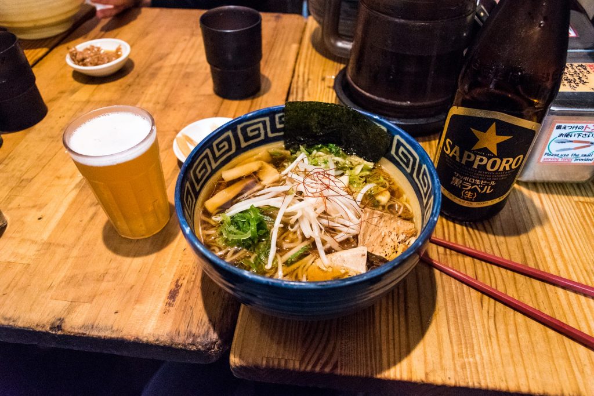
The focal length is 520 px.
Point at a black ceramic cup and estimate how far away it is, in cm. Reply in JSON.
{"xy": [233, 49], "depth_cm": 58.0}
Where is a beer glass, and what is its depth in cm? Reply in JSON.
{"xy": [122, 167], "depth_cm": 41.4}
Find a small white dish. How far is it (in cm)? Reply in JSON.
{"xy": [105, 66], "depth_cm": 63.0}
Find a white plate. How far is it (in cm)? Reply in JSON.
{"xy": [198, 131], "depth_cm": 54.5}
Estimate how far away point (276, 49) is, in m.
0.717
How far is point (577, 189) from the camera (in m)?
0.502
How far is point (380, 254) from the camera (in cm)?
40.2
